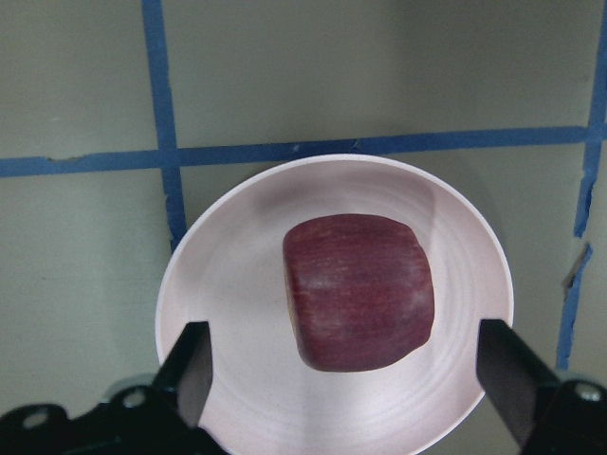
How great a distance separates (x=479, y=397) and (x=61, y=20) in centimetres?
30.5

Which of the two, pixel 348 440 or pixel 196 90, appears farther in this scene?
pixel 348 440

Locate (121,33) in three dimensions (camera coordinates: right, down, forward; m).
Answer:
(-0.094, -0.096, 0.220)

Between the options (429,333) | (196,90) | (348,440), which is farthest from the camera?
(348,440)

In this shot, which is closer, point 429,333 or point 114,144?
point 429,333

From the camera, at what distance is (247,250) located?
24.8 cm

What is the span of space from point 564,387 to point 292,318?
0.12 m

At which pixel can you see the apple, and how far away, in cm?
(358, 292), 18.4 cm

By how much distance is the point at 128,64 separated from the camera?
0.23 metres

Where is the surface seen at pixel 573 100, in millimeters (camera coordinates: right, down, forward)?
(146, -70, 247)

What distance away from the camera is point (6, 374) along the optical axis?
0.880 feet

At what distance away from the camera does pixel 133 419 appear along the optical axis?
0.09 meters

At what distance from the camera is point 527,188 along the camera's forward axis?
25.9 centimetres

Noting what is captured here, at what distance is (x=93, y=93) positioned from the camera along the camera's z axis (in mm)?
227

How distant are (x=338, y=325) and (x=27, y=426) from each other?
11.7 centimetres

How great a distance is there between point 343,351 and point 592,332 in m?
0.20

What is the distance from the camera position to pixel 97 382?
0.28 m

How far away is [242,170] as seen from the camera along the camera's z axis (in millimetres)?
244
